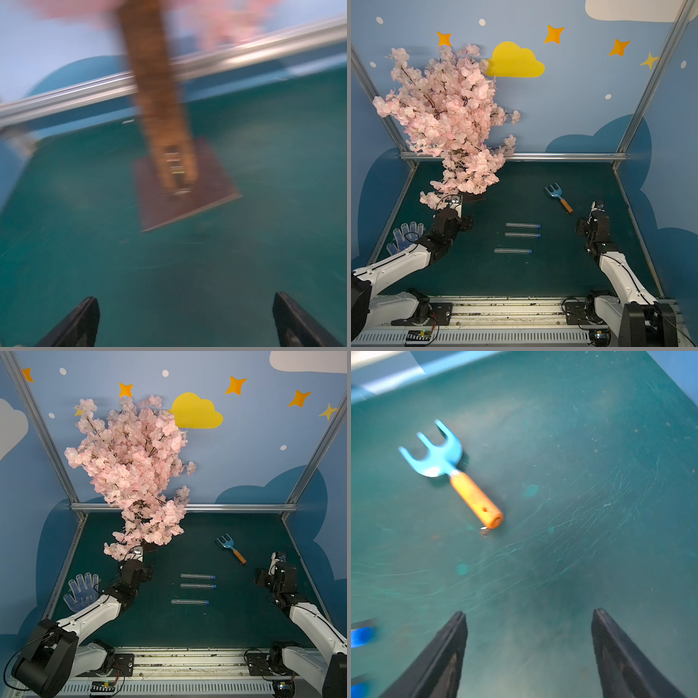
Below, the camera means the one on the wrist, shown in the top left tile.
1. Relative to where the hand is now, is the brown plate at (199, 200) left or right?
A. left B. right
B
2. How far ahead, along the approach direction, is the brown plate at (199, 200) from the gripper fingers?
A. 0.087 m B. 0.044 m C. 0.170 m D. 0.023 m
C
